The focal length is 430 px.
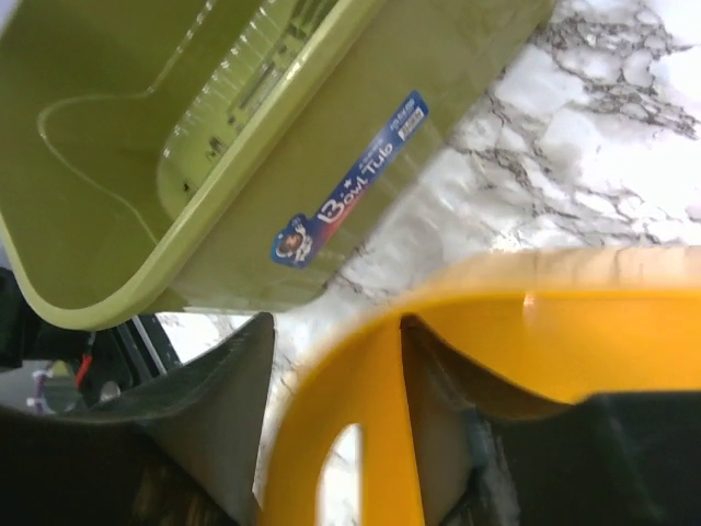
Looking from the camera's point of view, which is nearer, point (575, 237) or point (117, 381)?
point (575, 237)

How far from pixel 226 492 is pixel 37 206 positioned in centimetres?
25.9

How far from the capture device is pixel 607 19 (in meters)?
0.273

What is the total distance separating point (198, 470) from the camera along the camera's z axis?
8.1cm

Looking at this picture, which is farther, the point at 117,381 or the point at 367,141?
the point at 117,381

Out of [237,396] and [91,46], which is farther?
[91,46]

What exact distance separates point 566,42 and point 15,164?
1.249 feet

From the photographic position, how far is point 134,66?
14.46 inches

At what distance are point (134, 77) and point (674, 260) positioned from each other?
42.6cm

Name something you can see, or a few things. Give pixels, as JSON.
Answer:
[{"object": "yellow wall", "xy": [526, 289]}]

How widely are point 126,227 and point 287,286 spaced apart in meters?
0.148

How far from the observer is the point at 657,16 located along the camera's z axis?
0.851 ft

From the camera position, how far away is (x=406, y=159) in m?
0.265

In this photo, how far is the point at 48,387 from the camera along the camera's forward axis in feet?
1.560

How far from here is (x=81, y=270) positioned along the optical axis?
0.813 feet

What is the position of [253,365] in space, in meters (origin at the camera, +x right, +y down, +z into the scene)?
(-0.029, 0.029, 0.124)

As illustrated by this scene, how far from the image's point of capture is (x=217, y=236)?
189 millimetres

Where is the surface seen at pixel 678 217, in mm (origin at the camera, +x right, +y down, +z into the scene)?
(180, -26, 235)
